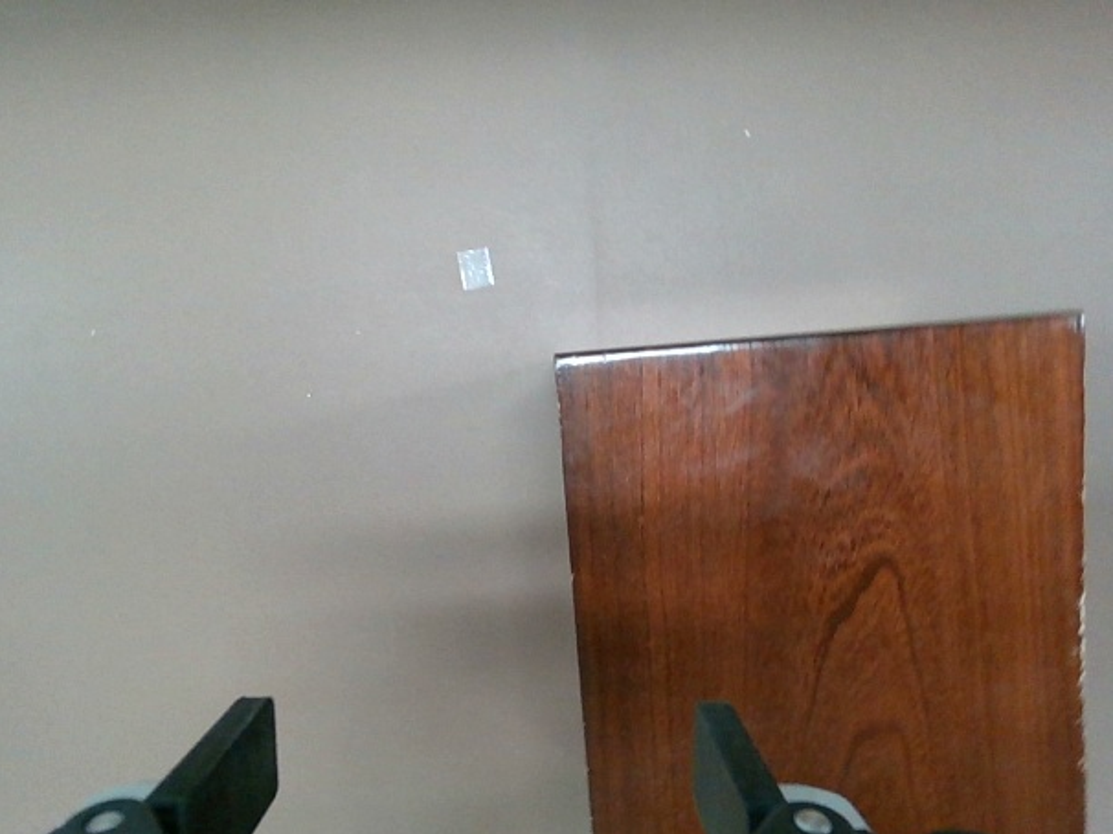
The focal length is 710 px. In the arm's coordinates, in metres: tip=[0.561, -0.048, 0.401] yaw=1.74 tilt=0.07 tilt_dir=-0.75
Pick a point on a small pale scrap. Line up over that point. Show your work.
Small pale scrap: at (474, 261)
Spot straight below the gripper: (545, 461)
Gap right in the picture ≈ -0.051 m
Gap up in the picture ≈ 0.157 m
Picture right, in the arm's axes = (cos(yaw), sin(yaw)) = (cos(1.74), sin(1.74)) = (-0.168, 0.986)
Picture up, in the arm's axes = (-sin(yaw), cos(yaw)) = (-0.986, -0.168)
Move = gap right · picture right + gap up · picture up = -0.051 · (-0.168, 0.986) + 0.157 · (-0.986, -0.168) = (-0.146, -0.077) m
Goal = tip + move = (0.561, -0.048) + (-0.146, -0.077) = (0.415, -0.125) m
Distance to move = √((-0.146)² + (-0.077)²) = 0.165 m
Lined up before the move (within 0.02 m)? 0.165 ≥ 0.02, so no
